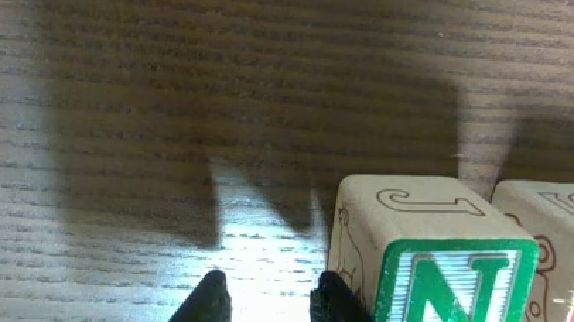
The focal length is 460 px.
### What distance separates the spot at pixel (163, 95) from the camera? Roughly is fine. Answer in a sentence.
The spot at pixel (163, 95) lies at roughly 0.10 meters from the camera.

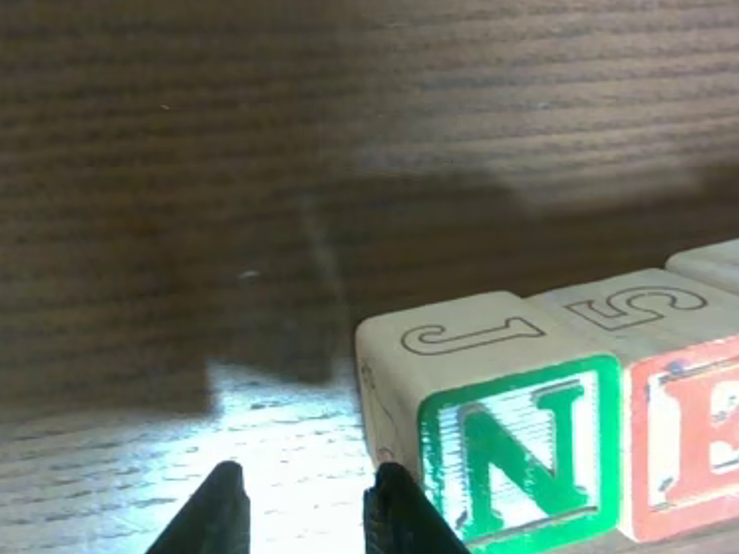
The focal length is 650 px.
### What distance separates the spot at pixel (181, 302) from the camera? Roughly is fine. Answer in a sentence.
The spot at pixel (181, 302) lies at roughly 0.10 meters from the camera.

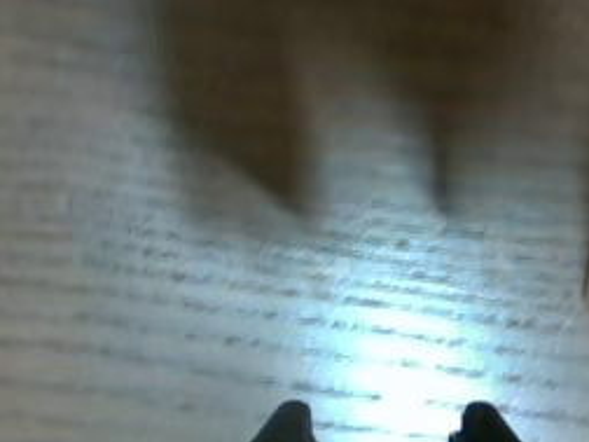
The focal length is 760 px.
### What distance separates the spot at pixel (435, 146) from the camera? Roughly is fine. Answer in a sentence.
The spot at pixel (435, 146) lies at roughly 0.11 meters from the camera.

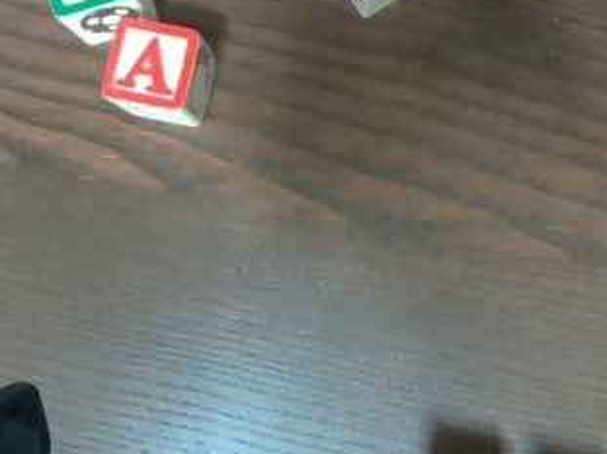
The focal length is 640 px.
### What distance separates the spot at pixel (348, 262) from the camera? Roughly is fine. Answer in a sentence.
The spot at pixel (348, 262) lies at roughly 0.25 meters from the camera.

